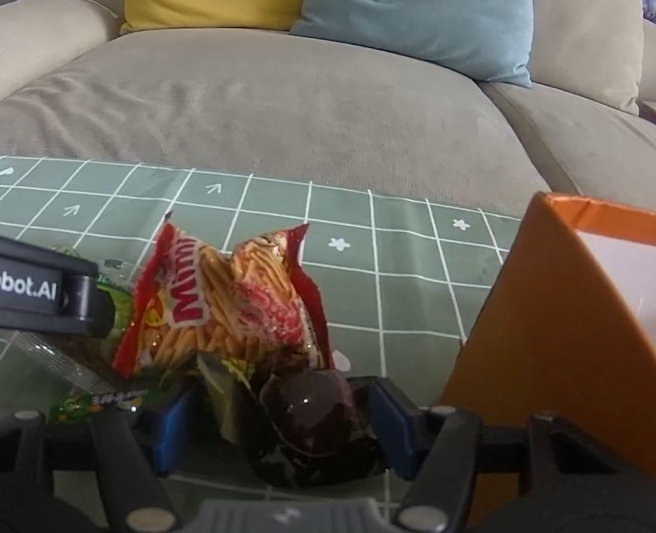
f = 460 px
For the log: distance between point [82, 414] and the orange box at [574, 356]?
16.0 cm
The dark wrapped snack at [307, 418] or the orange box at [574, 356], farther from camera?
the dark wrapped snack
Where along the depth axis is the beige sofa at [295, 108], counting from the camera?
48.4 cm
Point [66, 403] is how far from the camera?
14.8 cm
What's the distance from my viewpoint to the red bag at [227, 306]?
19.4 cm
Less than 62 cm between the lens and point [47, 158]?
yes
